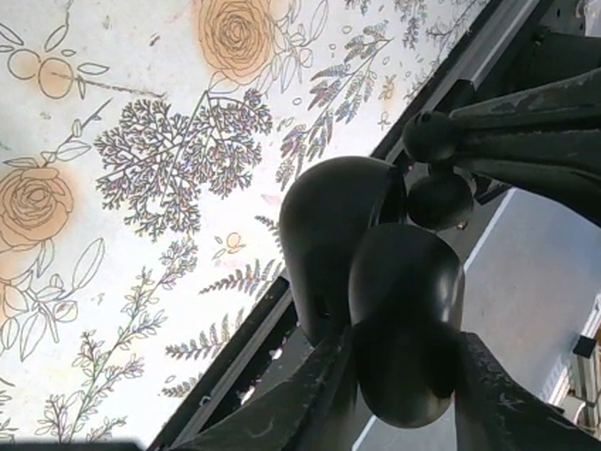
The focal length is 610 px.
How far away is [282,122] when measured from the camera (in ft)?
0.970

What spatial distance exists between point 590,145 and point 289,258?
0.224ft

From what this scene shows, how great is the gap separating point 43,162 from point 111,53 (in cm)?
4.4

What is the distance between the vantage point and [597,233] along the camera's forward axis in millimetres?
716

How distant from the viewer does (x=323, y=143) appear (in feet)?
1.049

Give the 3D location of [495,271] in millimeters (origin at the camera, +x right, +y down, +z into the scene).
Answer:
(169, 40, 510)

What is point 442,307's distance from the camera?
116 mm

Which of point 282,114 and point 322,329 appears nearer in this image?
point 322,329

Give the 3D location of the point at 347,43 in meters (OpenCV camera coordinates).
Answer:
(0.025, -0.092, 0.314)

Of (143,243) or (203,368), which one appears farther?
(203,368)

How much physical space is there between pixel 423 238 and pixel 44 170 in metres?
0.154

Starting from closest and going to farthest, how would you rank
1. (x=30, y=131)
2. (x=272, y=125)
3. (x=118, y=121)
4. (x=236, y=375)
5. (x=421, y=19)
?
(x=30, y=131) < (x=118, y=121) < (x=272, y=125) < (x=236, y=375) < (x=421, y=19)

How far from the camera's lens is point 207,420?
307 mm

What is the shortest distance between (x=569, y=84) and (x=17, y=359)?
0.205 meters

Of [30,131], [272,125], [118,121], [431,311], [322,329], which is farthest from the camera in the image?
[272,125]

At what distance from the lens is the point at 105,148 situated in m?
0.237

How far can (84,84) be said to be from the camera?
0.743 ft

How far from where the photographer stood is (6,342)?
0.745ft

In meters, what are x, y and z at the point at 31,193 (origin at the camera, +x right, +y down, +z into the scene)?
(-0.087, -0.010, 0.222)

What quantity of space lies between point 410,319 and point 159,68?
0.548 ft

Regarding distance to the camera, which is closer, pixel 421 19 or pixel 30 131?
pixel 30 131

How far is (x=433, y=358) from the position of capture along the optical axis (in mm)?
121

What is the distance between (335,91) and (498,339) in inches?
13.59
